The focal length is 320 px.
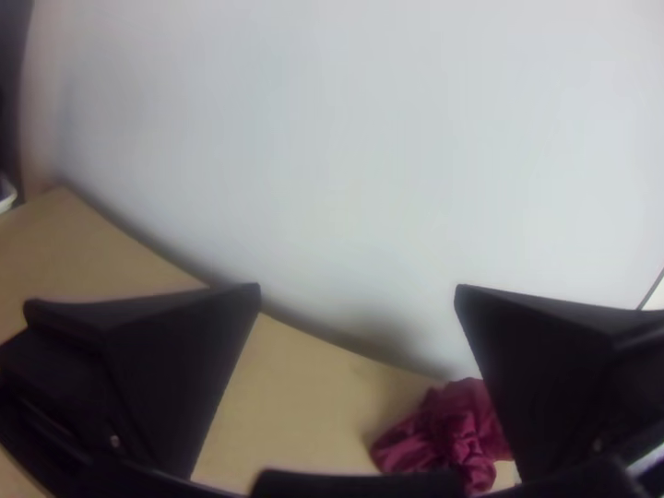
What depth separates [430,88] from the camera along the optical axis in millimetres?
426

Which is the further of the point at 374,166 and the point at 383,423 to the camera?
the point at 374,166

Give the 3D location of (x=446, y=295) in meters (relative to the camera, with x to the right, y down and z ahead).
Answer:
(0.224, 0.096, 0.595)

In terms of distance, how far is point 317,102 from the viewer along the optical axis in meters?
0.49

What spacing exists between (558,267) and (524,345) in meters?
0.58

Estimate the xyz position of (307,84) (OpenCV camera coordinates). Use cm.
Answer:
(-4.5, -27.1, 47.5)

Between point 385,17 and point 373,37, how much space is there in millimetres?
38

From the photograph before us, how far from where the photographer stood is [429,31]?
38.2 centimetres

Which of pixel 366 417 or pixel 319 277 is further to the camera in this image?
pixel 319 277

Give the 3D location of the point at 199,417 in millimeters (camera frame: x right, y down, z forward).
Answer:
(-36, 46, 71)

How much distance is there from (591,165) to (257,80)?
24.09 inches

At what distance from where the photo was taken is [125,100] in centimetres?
59.0

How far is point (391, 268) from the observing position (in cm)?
59.7

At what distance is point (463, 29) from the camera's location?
0.36m

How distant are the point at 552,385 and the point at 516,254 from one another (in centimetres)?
54.3

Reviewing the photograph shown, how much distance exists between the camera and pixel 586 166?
0.40m

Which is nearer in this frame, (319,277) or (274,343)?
(274,343)

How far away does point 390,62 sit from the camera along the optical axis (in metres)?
0.42

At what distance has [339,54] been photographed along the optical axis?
43.7 centimetres

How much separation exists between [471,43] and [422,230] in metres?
0.33

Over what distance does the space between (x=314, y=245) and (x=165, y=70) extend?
49.5cm
